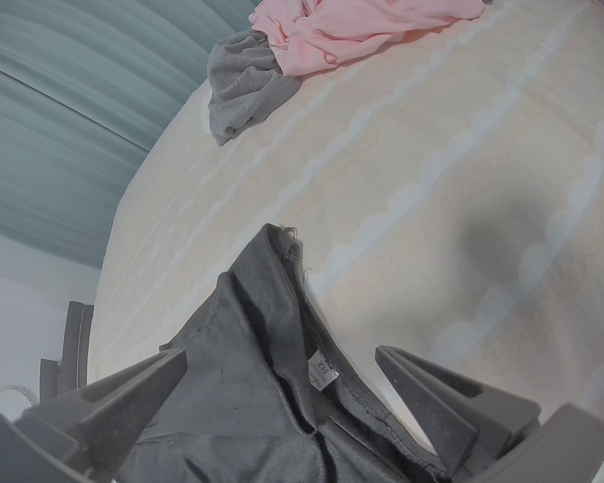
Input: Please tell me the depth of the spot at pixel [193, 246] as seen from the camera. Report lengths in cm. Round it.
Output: 23 centimeters
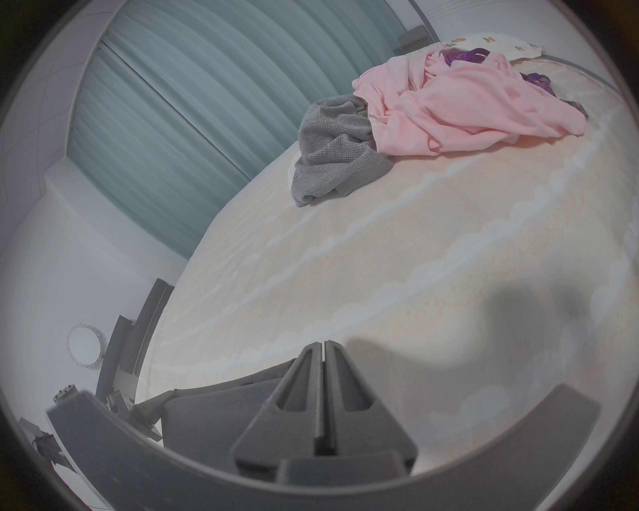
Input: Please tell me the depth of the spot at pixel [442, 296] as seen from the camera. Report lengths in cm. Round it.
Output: 8 centimeters
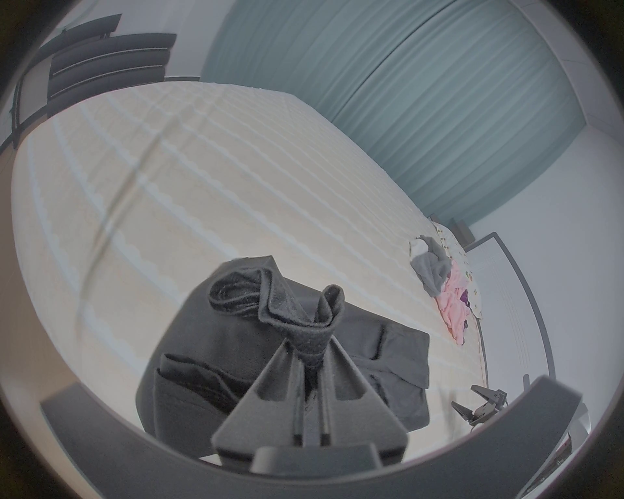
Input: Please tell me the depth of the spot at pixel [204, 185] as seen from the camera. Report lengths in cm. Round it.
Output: 21 centimeters
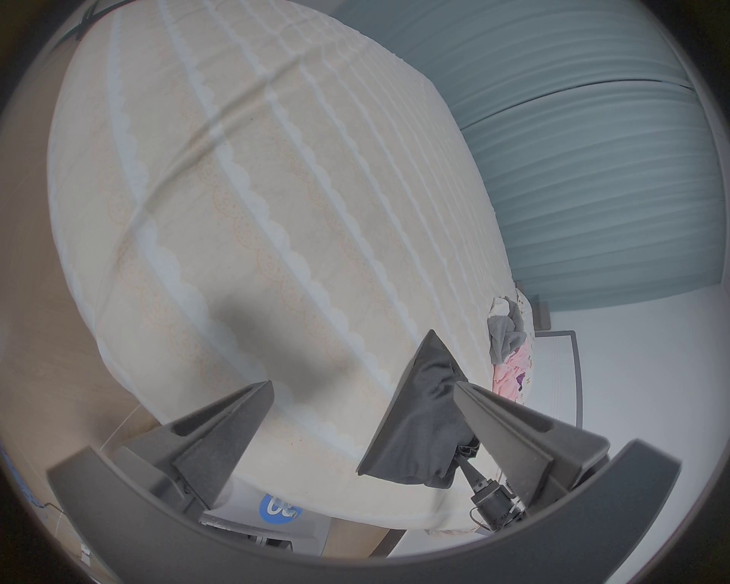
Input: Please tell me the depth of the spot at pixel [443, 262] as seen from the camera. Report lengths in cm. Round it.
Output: 33 centimeters
